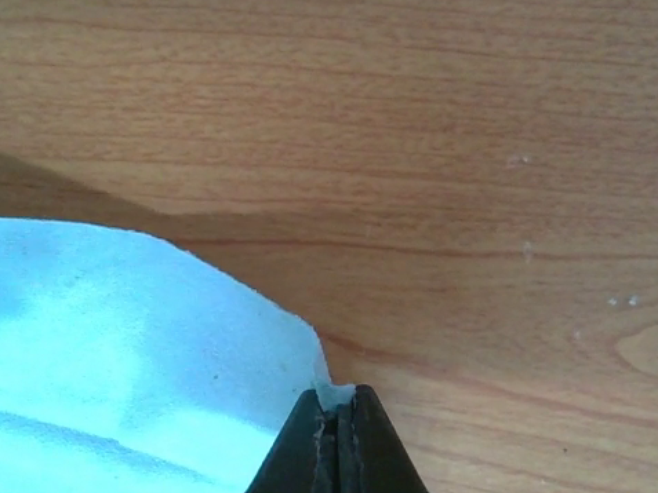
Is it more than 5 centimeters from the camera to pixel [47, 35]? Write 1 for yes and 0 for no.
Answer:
1
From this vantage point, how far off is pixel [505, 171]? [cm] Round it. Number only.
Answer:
11
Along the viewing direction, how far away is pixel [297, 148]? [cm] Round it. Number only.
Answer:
11
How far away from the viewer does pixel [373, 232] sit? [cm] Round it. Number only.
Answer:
11
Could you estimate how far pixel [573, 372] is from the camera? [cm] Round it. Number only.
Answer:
12
